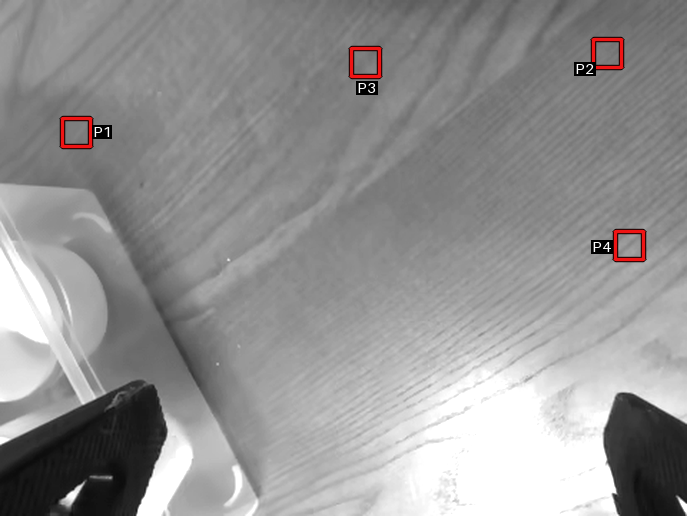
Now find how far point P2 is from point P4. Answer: 111 millimeters
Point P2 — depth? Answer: 250 millimeters
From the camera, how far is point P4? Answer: 262 millimeters
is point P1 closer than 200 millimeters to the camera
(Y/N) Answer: N
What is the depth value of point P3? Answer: 298 millimeters
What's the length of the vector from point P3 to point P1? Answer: 246 millimeters
